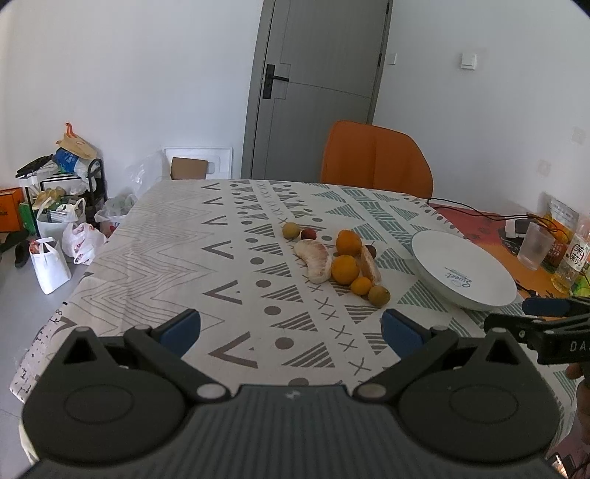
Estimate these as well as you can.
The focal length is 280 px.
1. So how far away from us is the spot at 486,119 in this picture in centimeters? A rough figure will do.
about 88 cm
2. Tell me if the spot at 193,161 is nearer to the camera than 80 cm.
no
3. Need depth of the spot at 182,161 from the camera. Report lengths in centimeters. A rough figure will do.
about 163 cm
